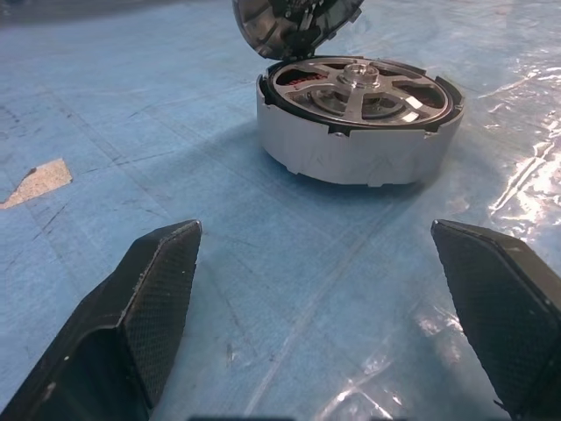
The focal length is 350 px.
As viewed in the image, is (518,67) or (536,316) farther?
(518,67)

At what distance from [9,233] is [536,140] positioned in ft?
0.834

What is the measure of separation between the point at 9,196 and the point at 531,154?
9.76 inches

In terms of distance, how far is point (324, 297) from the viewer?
0.108m

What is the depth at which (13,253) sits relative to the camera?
0.393ft

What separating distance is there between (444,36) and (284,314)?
36.2cm

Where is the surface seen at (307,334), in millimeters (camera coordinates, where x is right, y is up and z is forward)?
(7, -35, 99)

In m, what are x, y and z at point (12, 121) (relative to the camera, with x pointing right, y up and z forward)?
(-0.154, 0.052, 0.195)

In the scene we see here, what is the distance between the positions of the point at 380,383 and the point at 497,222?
8.6cm

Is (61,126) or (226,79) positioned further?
(226,79)

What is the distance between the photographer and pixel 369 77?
14.8 centimetres

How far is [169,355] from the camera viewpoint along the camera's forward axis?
0.081 m

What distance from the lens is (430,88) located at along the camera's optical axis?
0.154 m

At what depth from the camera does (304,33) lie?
174mm

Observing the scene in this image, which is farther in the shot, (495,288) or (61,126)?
(61,126)

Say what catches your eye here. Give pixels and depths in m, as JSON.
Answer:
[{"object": "spoked rotor", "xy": [365, 87], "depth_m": 0.145}, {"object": "motor housing", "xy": [356, 144], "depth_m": 0.124}]

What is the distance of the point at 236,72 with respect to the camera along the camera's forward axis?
260mm

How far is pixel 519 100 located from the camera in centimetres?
22.9
